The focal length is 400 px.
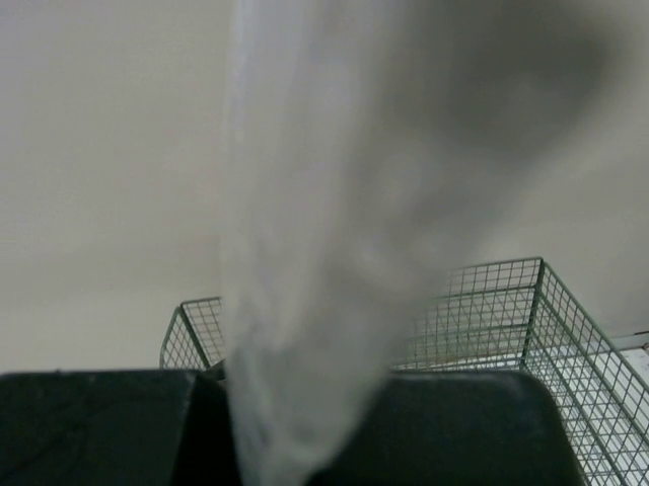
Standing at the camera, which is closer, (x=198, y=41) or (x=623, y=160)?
(x=198, y=41)

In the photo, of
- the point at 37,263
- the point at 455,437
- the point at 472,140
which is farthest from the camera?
the point at 37,263

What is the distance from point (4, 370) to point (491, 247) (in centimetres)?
74.9

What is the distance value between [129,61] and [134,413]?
464mm

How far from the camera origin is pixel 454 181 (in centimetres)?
47.3

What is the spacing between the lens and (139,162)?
1.498 ft

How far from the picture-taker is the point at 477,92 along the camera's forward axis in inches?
16.41

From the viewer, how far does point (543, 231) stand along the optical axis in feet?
1.759

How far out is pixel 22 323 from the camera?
56.6 centimetres

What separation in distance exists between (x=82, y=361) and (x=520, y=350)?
2.116 ft

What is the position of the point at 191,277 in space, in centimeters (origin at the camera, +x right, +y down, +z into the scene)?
(-18.4, 4.3, 54.4)

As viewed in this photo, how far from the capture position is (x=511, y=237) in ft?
1.767

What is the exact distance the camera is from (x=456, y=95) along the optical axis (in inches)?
16.24

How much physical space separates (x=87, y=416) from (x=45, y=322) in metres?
0.666

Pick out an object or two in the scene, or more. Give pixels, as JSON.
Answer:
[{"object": "blurred sheet", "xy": [325, 203]}]

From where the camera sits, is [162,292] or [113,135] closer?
[113,135]

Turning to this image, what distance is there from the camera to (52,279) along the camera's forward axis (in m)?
0.531

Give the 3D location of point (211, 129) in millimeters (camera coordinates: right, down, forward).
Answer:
(-127, -130, 443)
